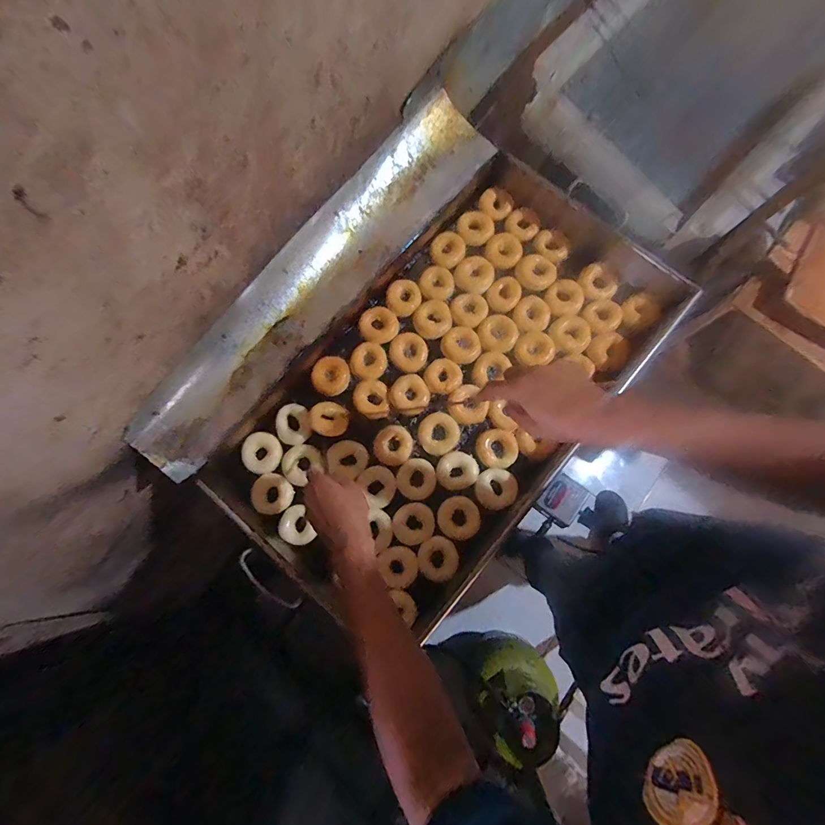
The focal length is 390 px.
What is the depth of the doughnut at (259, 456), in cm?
74.9
